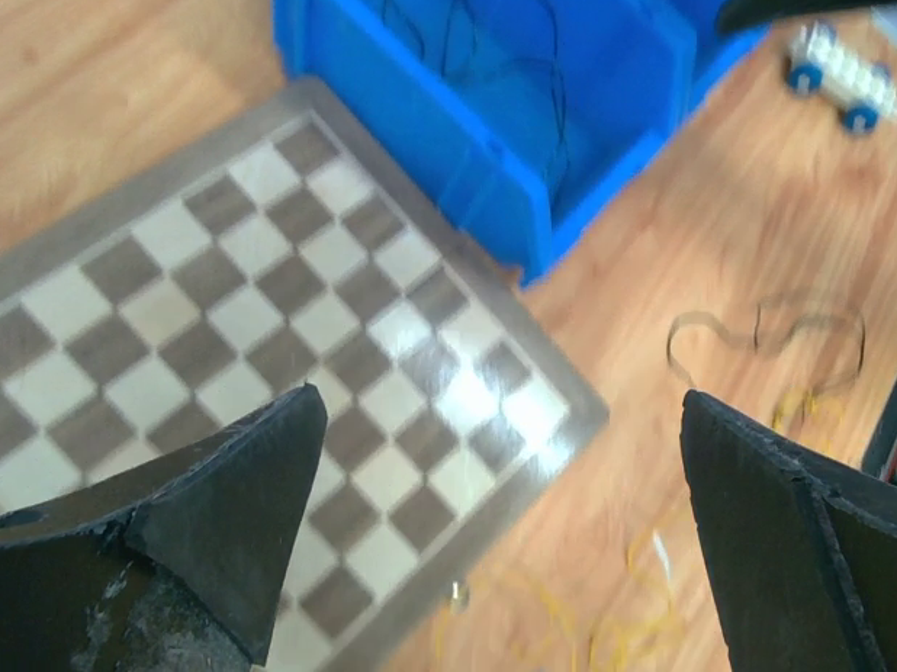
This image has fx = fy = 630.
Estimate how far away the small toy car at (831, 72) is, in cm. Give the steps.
True span ≈ 11.4 cm
Endpoints: (790, 43), (895, 118)
Span in the image = sqrt((895 - 790)^2 + (118 - 43)^2) = 129 px
Depth = focal length * true span / span in the image = 630 * 11.4 / 129 = 55.7 cm
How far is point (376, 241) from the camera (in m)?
0.375
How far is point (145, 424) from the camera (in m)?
0.317
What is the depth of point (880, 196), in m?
0.556
